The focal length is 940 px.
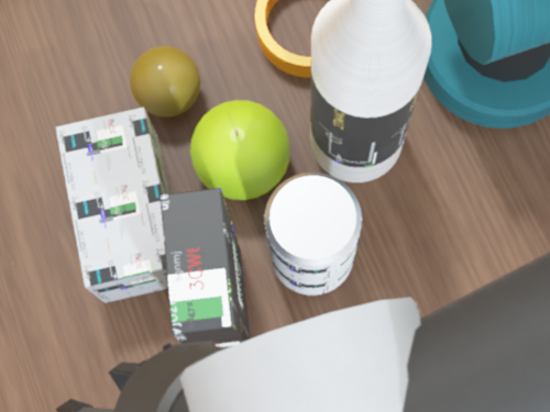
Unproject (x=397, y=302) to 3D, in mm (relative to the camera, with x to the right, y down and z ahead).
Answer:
(35, 28, 270)

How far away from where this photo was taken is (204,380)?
0.267 meters

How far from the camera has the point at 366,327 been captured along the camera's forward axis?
0.848 ft

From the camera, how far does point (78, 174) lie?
70.2 centimetres

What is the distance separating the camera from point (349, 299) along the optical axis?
741mm

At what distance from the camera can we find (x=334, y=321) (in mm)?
255

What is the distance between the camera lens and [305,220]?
2.079 ft

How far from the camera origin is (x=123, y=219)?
0.691m

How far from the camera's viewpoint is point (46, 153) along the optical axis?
78.2 centimetres

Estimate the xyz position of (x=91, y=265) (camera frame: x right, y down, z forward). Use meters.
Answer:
(-0.133, 0.043, 0.683)

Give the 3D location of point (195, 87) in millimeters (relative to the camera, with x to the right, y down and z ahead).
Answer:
(-64, -95, 753)

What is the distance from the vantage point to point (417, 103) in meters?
0.783
